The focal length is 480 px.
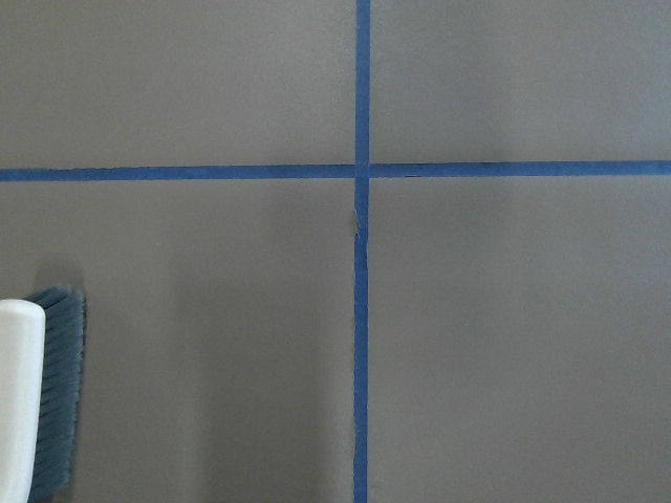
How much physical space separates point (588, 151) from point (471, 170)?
8.2cm

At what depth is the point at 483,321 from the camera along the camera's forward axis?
1.117 feet

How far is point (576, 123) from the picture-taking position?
34.0 cm

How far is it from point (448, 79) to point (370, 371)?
21.7cm

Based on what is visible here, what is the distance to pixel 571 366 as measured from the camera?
0.33 metres

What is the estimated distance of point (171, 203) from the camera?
36.3 centimetres

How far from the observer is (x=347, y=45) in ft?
1.17

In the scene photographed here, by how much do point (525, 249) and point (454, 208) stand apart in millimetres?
57

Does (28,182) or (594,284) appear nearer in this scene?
(594,284)

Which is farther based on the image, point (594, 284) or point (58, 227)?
point (58, 227)

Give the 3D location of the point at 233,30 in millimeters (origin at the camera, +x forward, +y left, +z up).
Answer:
(363, 78, 164)

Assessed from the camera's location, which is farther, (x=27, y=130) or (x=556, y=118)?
(x=27, y=130)

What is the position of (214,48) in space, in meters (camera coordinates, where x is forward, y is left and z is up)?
(0.364, 0.092, 0.151)

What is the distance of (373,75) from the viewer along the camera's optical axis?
0.35 meters

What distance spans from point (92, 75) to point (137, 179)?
0.292ft

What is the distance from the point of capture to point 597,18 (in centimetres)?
34.2

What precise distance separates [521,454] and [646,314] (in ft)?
0.42

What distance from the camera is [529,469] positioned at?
334 millimetres

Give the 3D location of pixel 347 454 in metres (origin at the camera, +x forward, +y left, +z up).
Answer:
(0.345, -0.008, -0.146)

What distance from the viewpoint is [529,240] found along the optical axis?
1.115ft

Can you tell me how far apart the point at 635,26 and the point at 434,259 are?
21.6 cm
